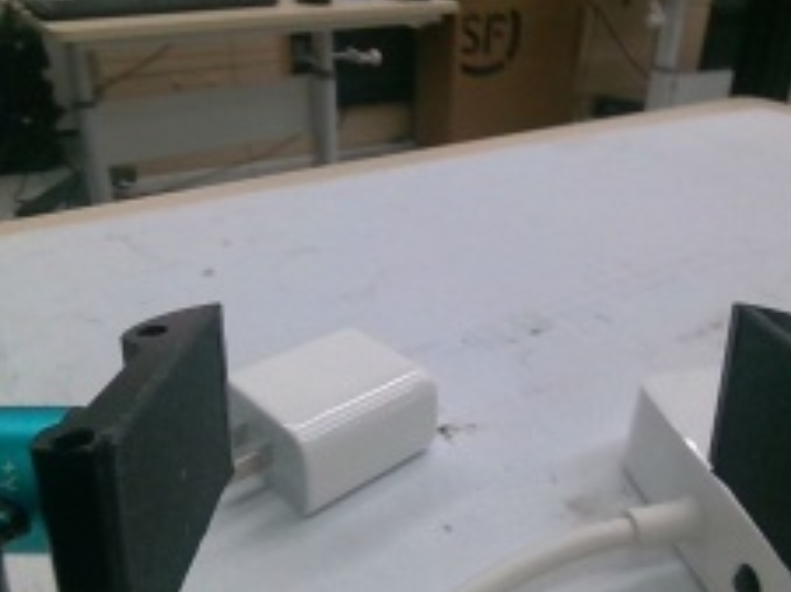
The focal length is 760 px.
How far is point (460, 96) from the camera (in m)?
2.62
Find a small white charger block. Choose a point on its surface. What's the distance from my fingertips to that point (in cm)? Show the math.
Where the fingertips would meet: pixel (471, 397), depth ≈ 11.4 cm
Small white charger block: pixel (337, 401), depth ≈ 21.1 cm
Forward = object depth - fingertip depth = 21.1 - 11.4 = 9.7 cm
Right of the fingertips ≈ -2.9 cm
Down from the fingertips ≈ 0.7 cm
Distance = √(forward² + right² + down²) = √(9.7² + (-2.9)² + 0.7²) = 10.1 cm
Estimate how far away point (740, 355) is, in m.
0.11
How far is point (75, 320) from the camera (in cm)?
30.8
